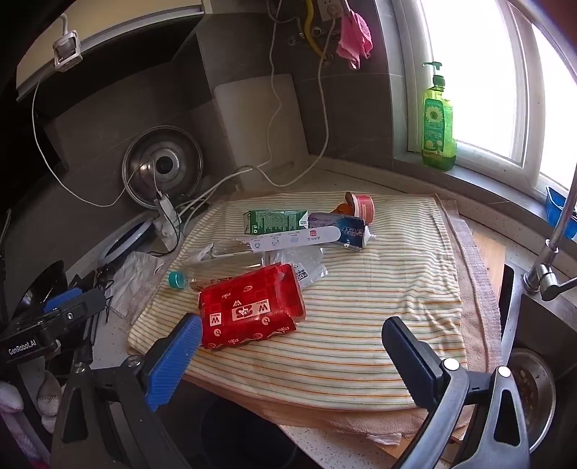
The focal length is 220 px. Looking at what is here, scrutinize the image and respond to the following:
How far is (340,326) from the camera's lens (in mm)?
269

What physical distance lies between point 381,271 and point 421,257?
78mm

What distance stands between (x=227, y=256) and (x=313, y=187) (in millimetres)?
379

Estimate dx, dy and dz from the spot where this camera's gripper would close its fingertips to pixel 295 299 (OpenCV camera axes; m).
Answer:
(0.005, 0.025, 0.150)

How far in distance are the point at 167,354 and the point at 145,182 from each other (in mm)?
739

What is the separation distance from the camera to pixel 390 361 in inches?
8.39

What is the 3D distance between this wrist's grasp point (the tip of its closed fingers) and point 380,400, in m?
0.162

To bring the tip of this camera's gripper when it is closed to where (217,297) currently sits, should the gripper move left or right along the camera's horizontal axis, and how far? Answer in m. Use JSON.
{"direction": "left", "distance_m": 0.106}

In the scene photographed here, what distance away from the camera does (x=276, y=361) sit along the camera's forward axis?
25.0cm

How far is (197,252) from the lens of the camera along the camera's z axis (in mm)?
468

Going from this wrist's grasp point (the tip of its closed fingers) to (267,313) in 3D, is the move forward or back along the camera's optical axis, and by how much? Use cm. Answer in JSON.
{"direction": "forward", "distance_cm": 14.1}

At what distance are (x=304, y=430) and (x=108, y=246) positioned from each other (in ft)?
2.625

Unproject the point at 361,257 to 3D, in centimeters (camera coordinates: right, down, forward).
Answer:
(11.8, 1.0, 35.7)

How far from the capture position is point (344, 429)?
17.7 cm

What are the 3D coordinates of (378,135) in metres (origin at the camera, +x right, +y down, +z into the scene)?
(0.240, -0.317, 0.516)

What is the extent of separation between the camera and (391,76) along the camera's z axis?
38.0 centimetres

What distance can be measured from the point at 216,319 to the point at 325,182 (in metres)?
0.525

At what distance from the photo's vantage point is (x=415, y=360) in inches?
2.81

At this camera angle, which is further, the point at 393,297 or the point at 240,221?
the point at 240,221

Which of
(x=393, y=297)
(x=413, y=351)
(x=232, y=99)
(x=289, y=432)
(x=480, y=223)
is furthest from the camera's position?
(x=232, y=99)

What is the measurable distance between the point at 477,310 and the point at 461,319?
0.037 meters

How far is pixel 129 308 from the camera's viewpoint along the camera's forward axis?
371 mm

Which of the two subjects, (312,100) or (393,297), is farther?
(312,100)

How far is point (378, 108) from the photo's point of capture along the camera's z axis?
1.508ft

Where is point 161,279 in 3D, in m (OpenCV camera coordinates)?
(-0.282, 0.063, 0.425)

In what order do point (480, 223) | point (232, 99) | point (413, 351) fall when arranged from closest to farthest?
point (413, 351), point (480, 223), point (232, 99)
